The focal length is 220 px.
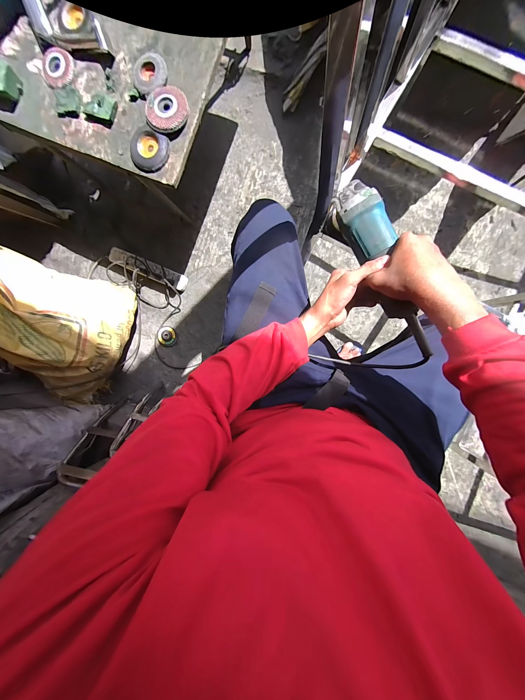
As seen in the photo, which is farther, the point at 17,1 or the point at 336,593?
the point at 17,1

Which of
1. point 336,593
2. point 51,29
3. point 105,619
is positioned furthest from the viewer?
point 51,29

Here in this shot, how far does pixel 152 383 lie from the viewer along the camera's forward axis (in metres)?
0.98

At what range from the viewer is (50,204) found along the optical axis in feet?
2.97

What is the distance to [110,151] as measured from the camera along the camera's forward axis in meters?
0.54

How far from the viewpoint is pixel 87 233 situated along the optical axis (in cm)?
95.6

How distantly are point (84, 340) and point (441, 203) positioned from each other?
1387 millimetres

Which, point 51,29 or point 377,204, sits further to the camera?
point 51,29

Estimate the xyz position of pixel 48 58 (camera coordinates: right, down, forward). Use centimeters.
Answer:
(-51.0, -69.6, 52.7)

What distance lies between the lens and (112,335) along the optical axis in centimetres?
82.6

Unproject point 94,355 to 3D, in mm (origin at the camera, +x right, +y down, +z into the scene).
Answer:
(-602, 21, 792)

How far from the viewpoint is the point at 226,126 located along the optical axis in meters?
0.88

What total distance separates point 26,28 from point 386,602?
1.24m

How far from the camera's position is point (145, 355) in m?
0.98

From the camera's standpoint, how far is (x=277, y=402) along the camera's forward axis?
35.5 cm

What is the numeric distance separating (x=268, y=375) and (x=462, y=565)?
25.3cm

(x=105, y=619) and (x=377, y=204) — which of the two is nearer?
(x=105, y=619)

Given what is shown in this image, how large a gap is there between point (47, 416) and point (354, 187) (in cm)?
109.3

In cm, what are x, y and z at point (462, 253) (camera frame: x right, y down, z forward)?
(76.2, -36.7, 83.9)

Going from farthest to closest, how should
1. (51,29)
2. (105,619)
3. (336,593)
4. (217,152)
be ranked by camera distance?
1. (217,152)
2. (51,29)
3. (336,593)
4. (105,619)

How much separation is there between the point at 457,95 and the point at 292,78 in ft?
1.85

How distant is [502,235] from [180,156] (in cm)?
112.2

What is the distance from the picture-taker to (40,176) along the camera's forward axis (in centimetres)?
85.5
